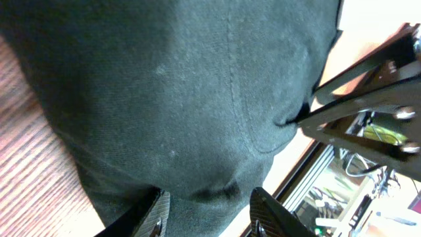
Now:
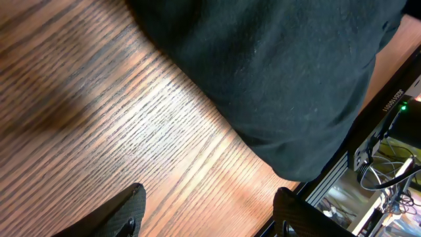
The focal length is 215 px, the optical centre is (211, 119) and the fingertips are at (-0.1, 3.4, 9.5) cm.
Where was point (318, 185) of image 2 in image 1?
[304, 177]
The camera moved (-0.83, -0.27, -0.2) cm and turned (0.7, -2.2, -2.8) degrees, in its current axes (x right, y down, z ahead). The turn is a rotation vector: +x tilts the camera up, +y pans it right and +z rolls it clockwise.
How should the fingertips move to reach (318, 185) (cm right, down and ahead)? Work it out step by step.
In image 1: (304, 177)
Lens distortion: small
With the camera's turn undone = (304, 177) rotated by (-0.7, 2.2, 2.8) degrees = (311, 186)
Shift in x = 311 - 318 = -7 px, too small to triangulate
Estimated depth ≈ 30.5 cm
Right of the camera ≈ 15.4 cm
Down from the camera ≈ 9.5 cm
Offset = (right, down, depth) - fingertips = (15.4, 9.5, 30.5) - (-0.1, 3.4, 9.5) = (15.5, 6.1, 21.0) cm
Between the fingers? no
